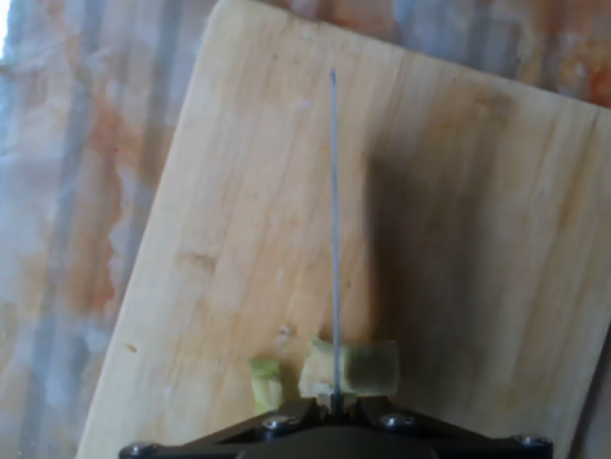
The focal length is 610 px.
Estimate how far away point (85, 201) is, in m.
0.320
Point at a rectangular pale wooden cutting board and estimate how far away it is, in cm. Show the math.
Position in the image: (498, 173)
Opposite edges: (144, 237), (592, 373)
Apparent size = √((592 − 144)² + (373 − 237)²) = 468 px
Physical size ≈ 23.4 cm
Depth = focal length × physical size ÷ apparent size = 610 × 23.4 ÷ 468 = 30.5 cm
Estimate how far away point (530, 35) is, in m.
0.321
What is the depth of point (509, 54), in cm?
32.1
